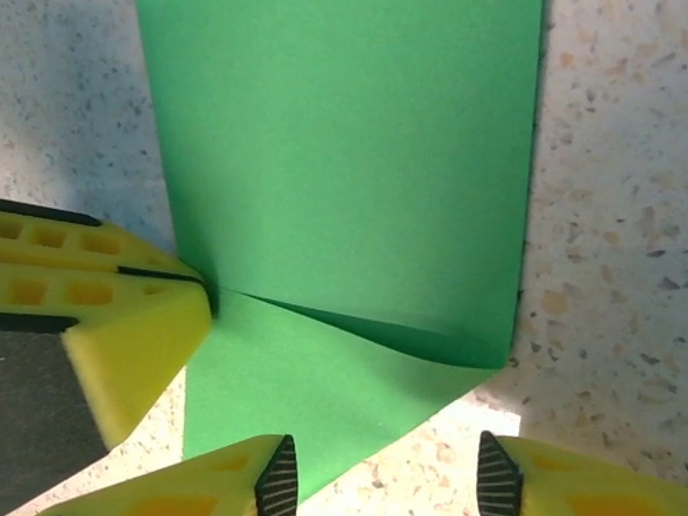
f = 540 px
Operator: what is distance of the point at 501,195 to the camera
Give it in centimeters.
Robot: 9.0 cm
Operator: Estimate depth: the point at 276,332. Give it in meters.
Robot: 0.135 m
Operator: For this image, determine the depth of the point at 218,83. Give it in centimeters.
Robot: 13.3 cm
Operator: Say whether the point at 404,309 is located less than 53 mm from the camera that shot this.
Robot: No
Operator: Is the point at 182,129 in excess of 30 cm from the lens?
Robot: No
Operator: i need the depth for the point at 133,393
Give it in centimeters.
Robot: 12.5 cm
